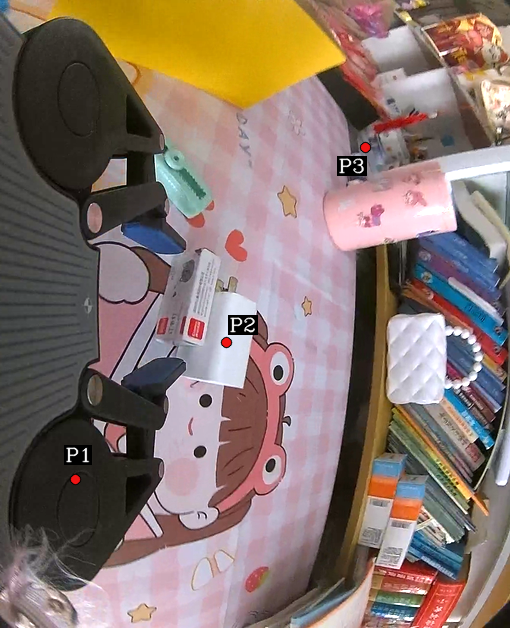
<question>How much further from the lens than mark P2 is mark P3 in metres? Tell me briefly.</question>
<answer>Just about 0.410 metres.</answer>
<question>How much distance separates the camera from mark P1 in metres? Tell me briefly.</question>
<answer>0.045 metres or so.</answer>
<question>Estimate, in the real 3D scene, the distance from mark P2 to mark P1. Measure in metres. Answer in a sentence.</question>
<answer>I'd say 0.115 metres.</answer>
